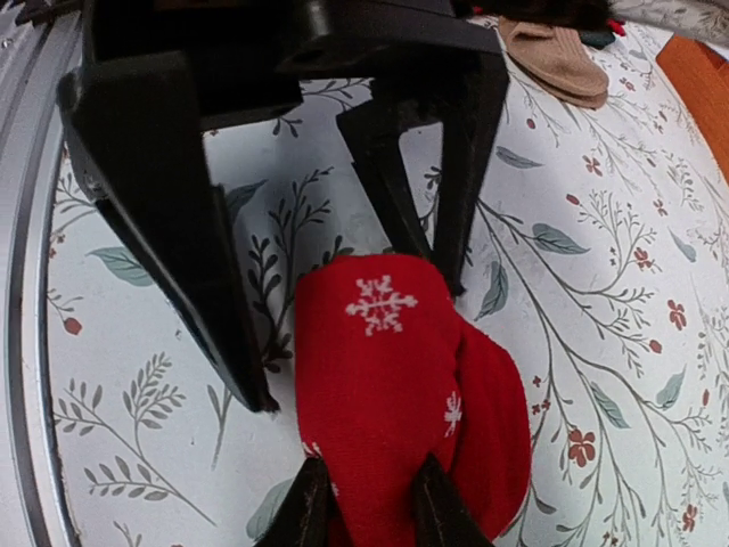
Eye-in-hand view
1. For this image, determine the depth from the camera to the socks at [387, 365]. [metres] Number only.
0.087
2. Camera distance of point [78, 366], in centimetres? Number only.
10.7
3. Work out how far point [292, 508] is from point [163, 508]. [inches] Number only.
2.5
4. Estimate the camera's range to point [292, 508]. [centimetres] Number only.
6.6
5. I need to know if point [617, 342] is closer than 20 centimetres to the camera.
yep
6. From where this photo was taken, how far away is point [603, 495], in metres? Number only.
0.116
